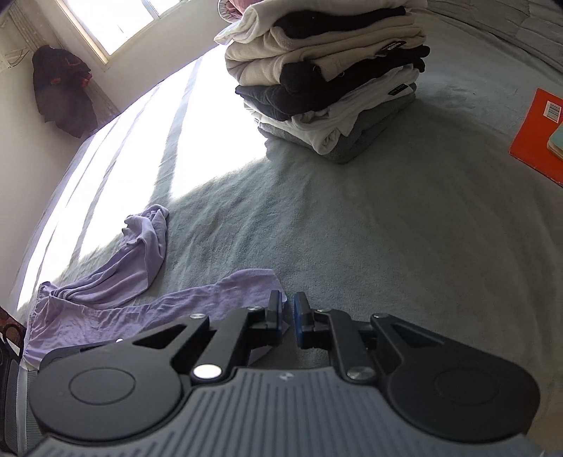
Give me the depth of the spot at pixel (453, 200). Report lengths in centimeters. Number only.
17.7
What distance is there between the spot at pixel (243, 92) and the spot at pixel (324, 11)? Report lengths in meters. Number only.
0.171
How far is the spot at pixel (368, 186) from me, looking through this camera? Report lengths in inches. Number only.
8.8
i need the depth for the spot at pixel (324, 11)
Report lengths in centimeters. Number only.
13.8
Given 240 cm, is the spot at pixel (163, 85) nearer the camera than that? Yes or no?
yes
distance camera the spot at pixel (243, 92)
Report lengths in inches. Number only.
11.4
